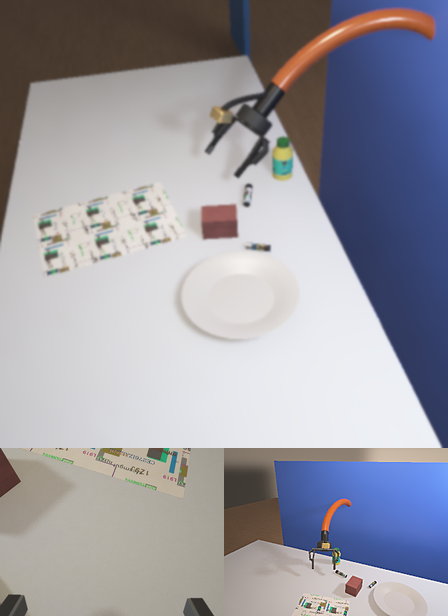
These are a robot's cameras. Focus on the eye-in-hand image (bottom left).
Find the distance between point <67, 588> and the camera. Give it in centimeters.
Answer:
Around 15.4 centimeters.
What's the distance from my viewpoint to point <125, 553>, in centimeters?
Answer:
The depth is 17.1 centimeters.
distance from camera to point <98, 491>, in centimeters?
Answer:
It's 19.5 centimeters away.
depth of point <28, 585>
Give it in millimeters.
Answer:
Roughly 152 millimeters.
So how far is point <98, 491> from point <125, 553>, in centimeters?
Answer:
About 7.8 centimeters, straight-line.
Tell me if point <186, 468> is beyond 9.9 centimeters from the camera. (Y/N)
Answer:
Y
